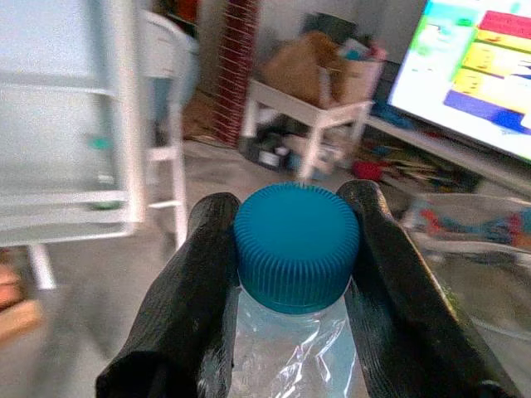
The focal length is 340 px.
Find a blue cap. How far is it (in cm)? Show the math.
Location: (295, 230)
Endpoints: (283, 312), (304, 185)
Apparent span = √((304 - 283)² + (312 - 185)²) = 129 px
Physical span ≈ 3.2 cm
Distance = focal length × physical span / apparent span = 340 × 3.2 / 129 = 8.4 cm
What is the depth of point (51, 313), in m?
0.879
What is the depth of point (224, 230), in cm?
7.8
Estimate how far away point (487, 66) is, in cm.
148.6
